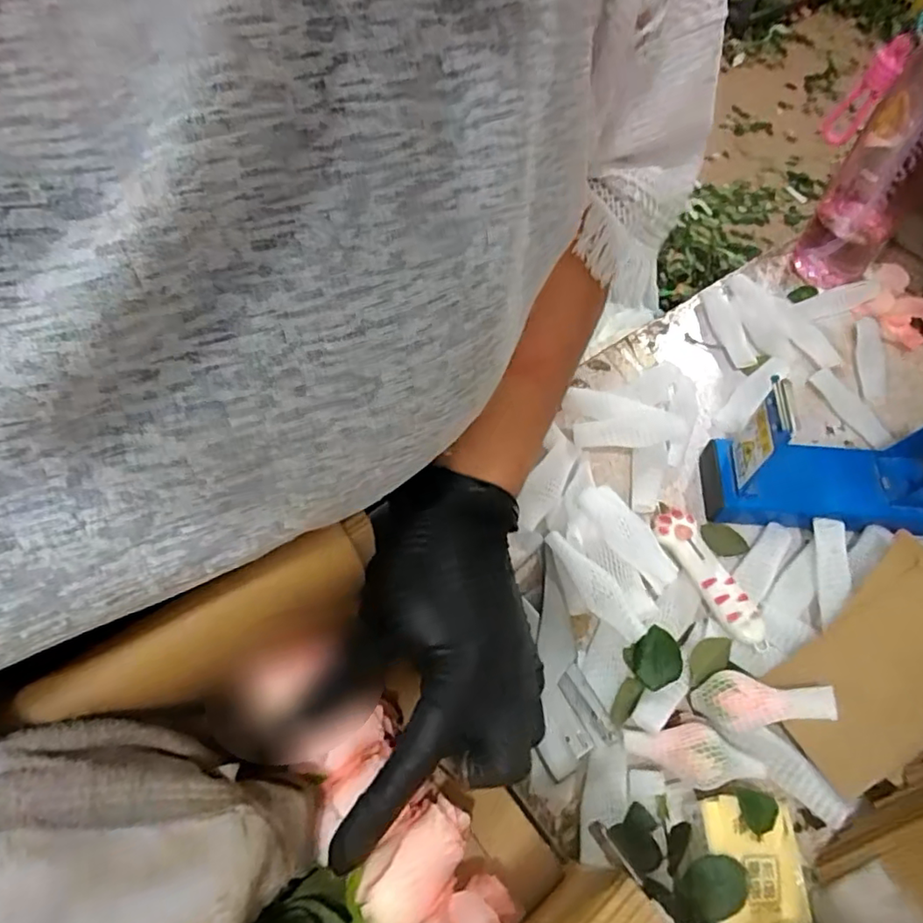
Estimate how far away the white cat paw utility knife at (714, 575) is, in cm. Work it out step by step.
Edge pixels: (659, 507), (760, 644)
True span across the view ≈ 12.0 cm
Span in pixels = √((760 − 659)² + (644 − 507)²) = 170 px
Focal length ≈ 590 px
Depth = focal length × true span ÷ span in pixels = 590 × 12.0 ÷ 170 = 41.6 cm
